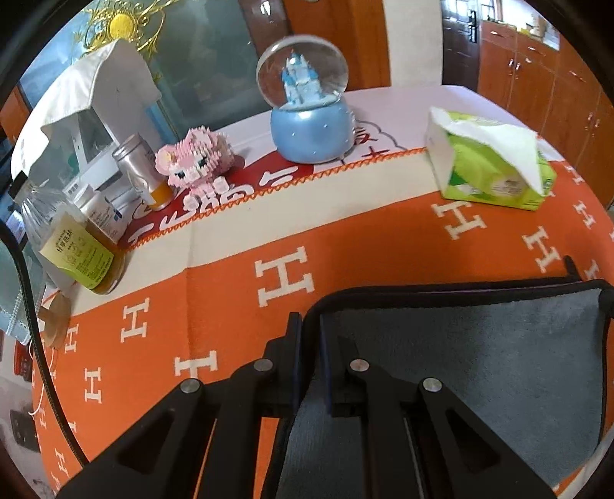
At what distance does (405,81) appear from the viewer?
392 millimetres

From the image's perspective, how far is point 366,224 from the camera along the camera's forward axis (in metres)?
0.205

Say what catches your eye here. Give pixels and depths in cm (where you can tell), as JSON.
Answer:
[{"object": "jar", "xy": [77, 250]}, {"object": "blue snow globe", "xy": [307, 104], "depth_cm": 21.1}, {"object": "towel", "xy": [480, 365], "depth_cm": 11.5}]

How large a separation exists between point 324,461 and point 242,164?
1.100 feet

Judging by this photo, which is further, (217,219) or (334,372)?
(217,219)

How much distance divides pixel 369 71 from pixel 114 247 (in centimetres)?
55.9

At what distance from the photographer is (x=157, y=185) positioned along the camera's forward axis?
26.5 centimetres

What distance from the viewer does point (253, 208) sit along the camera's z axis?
244 mm

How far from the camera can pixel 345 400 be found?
6.3 cm

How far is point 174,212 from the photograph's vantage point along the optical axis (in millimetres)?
278

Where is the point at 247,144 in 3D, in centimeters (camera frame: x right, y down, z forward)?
(-9.1, -18.2, 33.2)

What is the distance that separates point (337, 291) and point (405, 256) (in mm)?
65

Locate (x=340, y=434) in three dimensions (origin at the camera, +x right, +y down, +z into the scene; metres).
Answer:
(0.022, 0.106, 0.114)

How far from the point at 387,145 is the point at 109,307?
410 millimetres

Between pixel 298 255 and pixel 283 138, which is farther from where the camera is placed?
pixel 283 138

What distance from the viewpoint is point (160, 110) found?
0.348 metres

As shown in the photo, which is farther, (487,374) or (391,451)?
(487,374)

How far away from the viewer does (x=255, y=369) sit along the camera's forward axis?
2.85 inches
